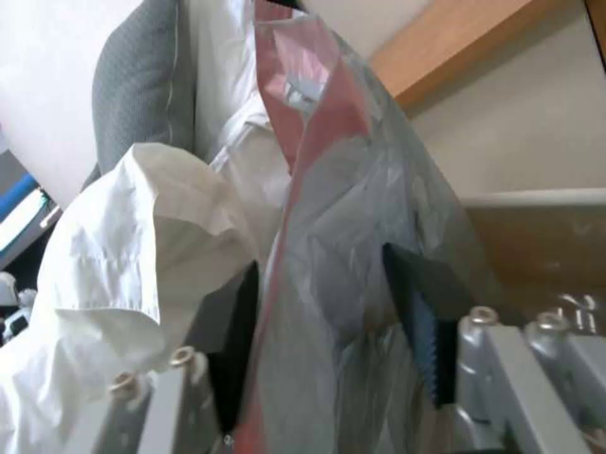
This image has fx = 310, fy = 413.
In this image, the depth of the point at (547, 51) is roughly 10.1 inches.
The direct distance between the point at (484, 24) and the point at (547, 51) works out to 2.1 inches.
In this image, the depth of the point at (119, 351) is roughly 14.2 inches.
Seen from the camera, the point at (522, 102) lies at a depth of 11.3 inches.
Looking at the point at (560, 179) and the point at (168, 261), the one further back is the point at (168, 261).
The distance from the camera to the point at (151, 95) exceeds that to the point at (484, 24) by 11.2 inches.
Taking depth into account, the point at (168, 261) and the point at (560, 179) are 17.4 inches apart.
